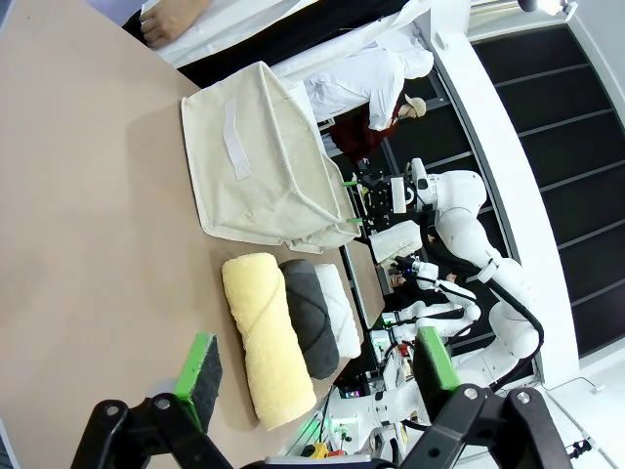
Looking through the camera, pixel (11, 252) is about 0.18 m away.
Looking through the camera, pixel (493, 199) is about 3.88 m away.
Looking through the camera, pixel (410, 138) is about 4.19 m away.
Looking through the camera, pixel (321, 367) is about 0.57 m away.
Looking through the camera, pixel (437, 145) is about 4.10 m away.
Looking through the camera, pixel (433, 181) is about 0.77 m away.
